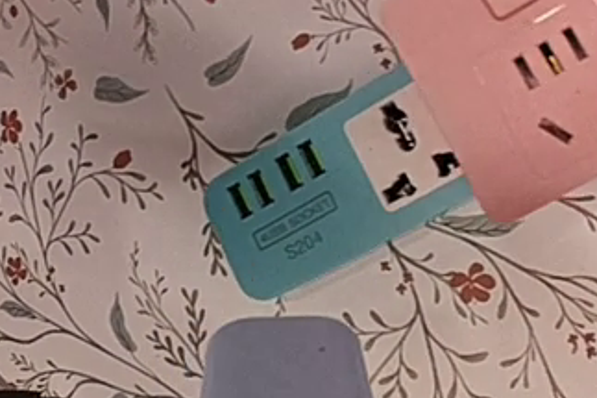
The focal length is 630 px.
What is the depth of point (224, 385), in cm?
8.6
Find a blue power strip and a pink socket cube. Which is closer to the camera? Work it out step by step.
Blue power strip: pixel (300, 210), depth ≈ 21.6 cm
Pink socket cube: pixel (549, 58), depth ≈ 12.6 cm
Depths: 12.6 < 21.6
Answer: pink socket cube
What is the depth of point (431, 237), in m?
0.23
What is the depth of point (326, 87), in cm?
24.5
